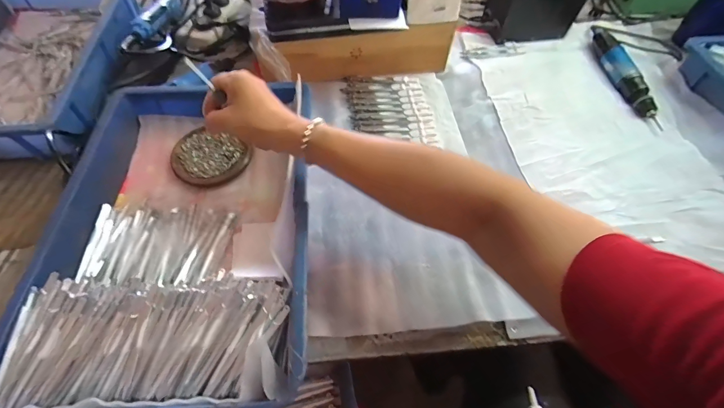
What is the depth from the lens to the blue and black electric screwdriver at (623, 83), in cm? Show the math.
Edge pixels: (592, 26), (662, 130)
Real size parallel to the image plane ≈ 22.7 cm
Apparent size = √((662 - 592)² + (130 - 26)²) = 125 px
Focal length ≈ 350 px
Depth = focal length × real size / apparent size = 350 × 22.7 / 125 = 63.6 cm
